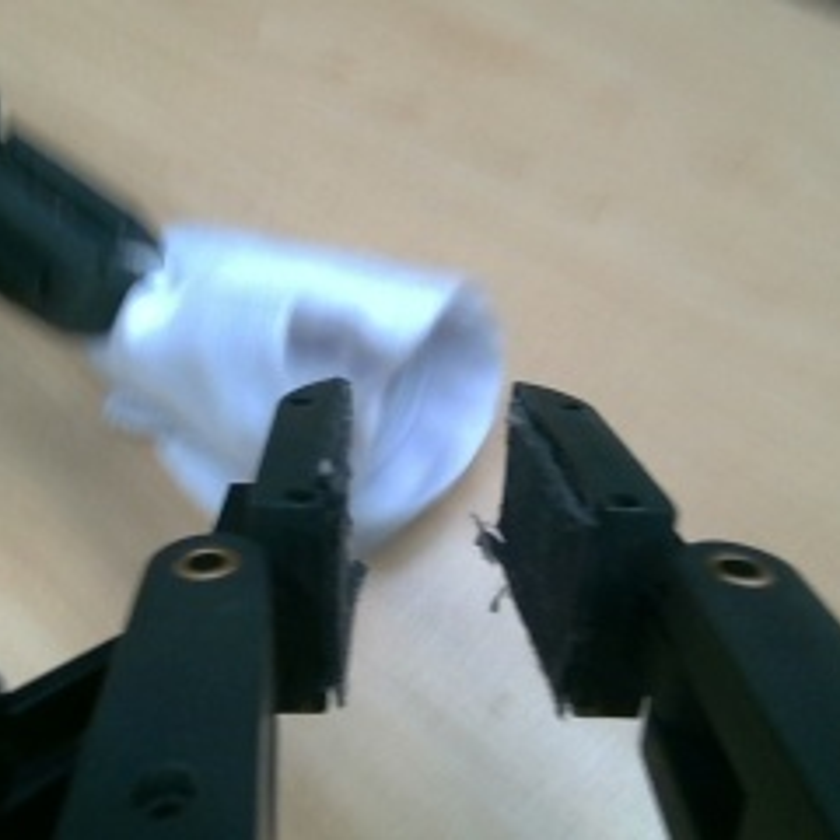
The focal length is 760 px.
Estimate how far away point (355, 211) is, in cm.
26.6
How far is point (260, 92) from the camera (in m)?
0.306
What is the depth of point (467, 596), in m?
0.183
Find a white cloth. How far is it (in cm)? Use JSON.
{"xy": [260, 313], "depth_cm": 15.6}
